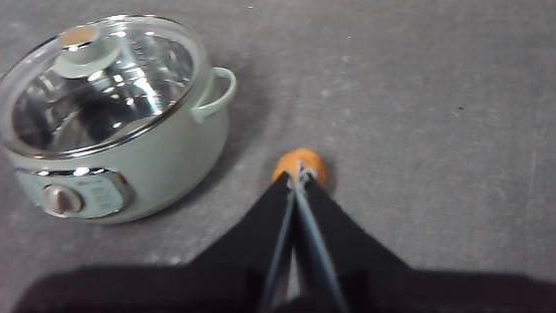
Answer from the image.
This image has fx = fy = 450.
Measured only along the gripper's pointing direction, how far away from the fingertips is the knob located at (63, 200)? about 26.4 centimetres
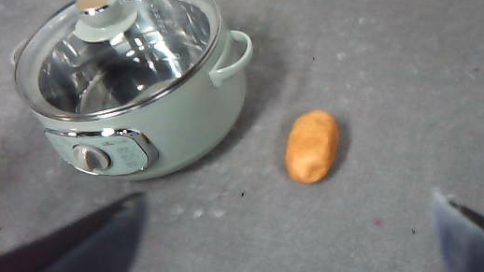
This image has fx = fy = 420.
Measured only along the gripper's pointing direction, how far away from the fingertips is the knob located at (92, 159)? about 28.7 centimetres
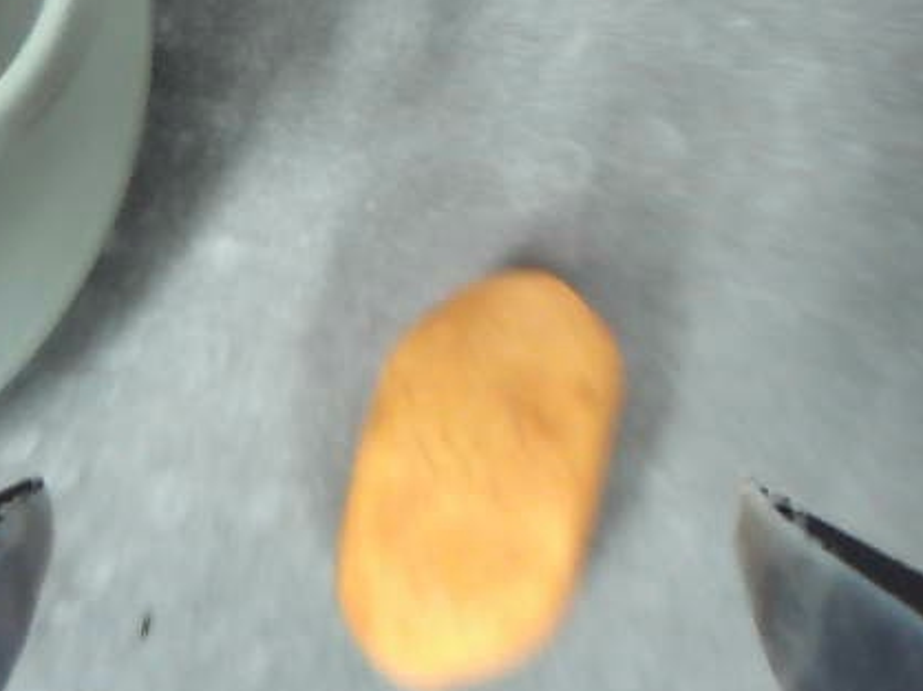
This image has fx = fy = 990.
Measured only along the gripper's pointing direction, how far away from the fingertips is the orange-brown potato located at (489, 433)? about 6.5 centimetres
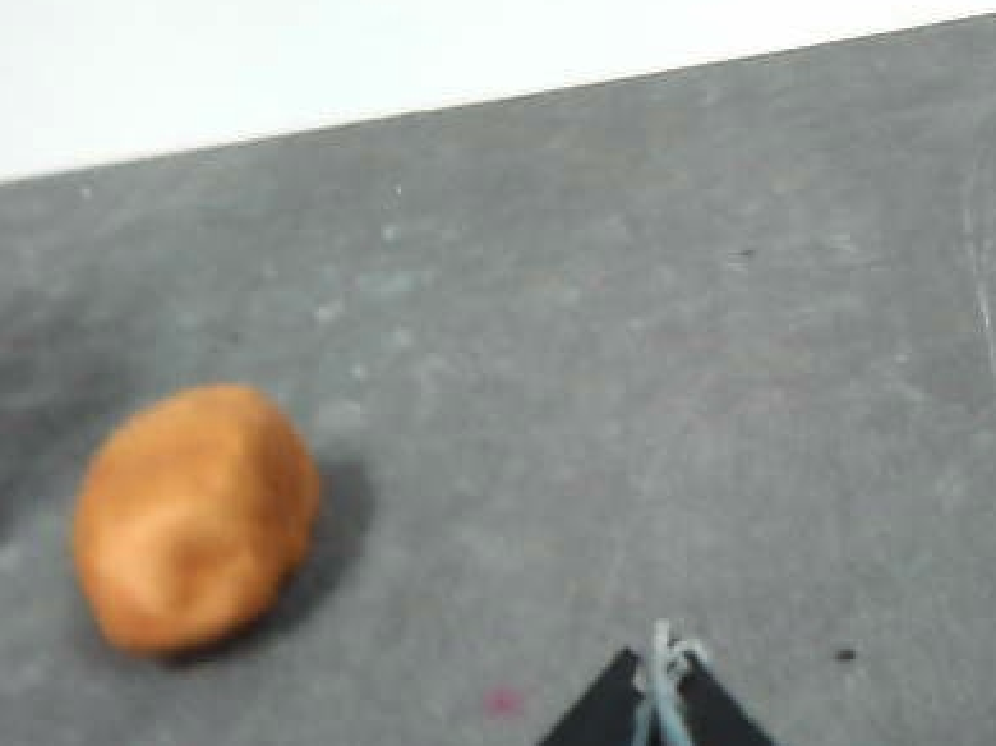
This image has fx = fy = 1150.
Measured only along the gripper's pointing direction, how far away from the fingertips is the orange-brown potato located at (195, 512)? about 16.3 centimetres
